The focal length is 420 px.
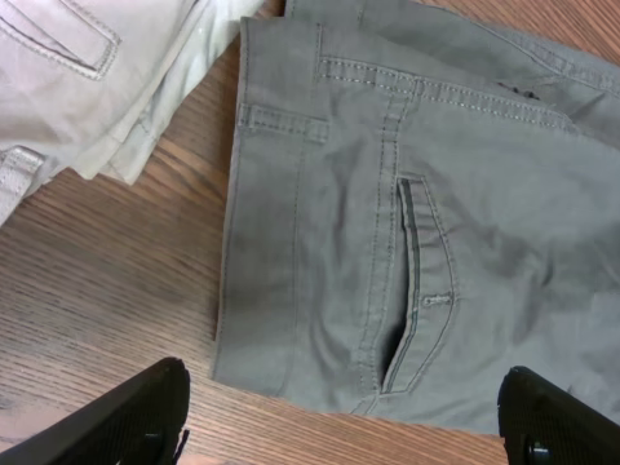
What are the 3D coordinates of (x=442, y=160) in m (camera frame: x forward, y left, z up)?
(0.231, -0.075, 0.040)

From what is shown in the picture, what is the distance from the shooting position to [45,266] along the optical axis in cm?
22.6

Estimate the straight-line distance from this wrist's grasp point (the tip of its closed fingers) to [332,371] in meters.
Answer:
0.133

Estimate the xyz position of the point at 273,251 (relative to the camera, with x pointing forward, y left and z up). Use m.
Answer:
(0.207, 0.017, -0.009)

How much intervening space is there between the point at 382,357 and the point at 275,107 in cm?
14.4

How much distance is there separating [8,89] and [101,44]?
0.133 ft

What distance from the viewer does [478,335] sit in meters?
0.237

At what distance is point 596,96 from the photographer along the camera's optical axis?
0.276m

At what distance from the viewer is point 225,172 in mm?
236

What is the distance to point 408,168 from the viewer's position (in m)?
0.224

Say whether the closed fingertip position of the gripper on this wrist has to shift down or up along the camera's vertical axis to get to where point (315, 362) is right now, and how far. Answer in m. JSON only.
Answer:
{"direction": "down", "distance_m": 0.033}

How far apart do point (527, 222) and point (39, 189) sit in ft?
0.904

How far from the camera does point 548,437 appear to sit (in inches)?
2.82

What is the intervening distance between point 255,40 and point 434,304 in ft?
0.521

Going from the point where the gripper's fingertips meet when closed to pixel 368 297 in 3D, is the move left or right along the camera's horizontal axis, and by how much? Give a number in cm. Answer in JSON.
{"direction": "right", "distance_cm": 2.4}

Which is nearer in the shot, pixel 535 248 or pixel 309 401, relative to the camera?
pixel 309 401

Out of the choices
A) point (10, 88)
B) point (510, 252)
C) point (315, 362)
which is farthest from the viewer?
point (510, 252)

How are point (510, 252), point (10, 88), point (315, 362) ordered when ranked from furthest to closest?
point (510, 252)
point (315, 362)
point (10, 88)

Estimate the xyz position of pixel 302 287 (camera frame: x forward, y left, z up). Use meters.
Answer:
(0.212, 0.003, -0.028)

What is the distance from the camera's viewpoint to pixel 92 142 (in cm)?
18.8

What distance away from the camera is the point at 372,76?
0.208 metres

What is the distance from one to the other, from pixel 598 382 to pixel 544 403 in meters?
0.314

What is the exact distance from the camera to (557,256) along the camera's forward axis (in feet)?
0.895

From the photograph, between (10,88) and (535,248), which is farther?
(535,248)

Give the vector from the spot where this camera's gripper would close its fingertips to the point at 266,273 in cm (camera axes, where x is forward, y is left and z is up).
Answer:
(11.0, 2.8, 1.4)

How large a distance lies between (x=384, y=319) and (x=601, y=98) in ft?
0.735

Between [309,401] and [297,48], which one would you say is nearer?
[297,48]
